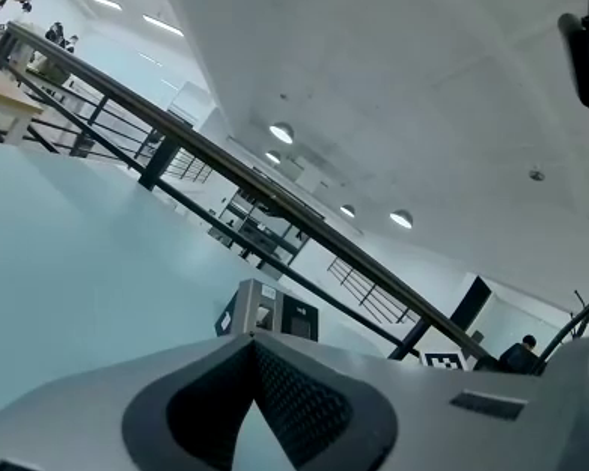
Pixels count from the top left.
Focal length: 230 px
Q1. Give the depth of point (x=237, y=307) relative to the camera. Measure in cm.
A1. 29.9cm

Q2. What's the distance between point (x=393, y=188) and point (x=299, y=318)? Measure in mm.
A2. 4898mm

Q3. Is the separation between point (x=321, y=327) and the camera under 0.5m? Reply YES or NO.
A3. NO

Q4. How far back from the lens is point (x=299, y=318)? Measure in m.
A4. 0.351m

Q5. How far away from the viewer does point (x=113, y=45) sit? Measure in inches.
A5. 127.8in

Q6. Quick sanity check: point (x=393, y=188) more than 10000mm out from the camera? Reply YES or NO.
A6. NO

